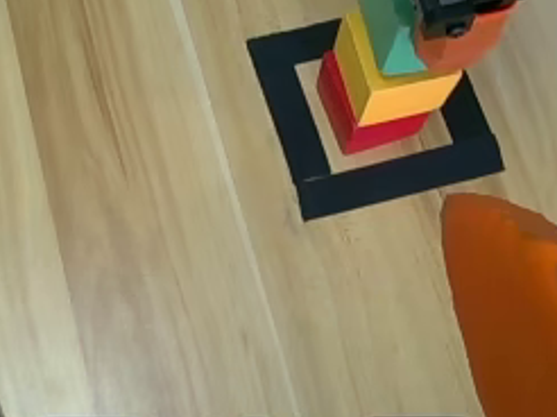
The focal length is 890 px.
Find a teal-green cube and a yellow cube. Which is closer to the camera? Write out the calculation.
Teal-green cube: at (386, 1), depth ≈ 32.1 cm
Yellow cube: at (379, 96), depth ≈ 37.4 cm
Compare the depths: 32.1 < 37.4
Answer: teal-green cube
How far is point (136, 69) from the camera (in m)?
0.466
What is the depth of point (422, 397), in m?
0.403
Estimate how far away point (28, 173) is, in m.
0.452
